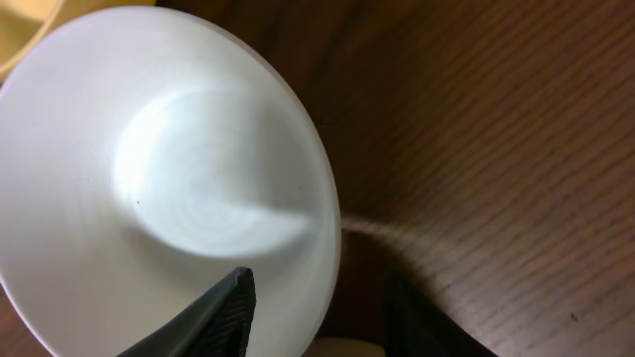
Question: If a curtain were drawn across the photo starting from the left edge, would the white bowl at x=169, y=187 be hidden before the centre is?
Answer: yes

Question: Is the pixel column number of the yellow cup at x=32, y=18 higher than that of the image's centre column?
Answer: no

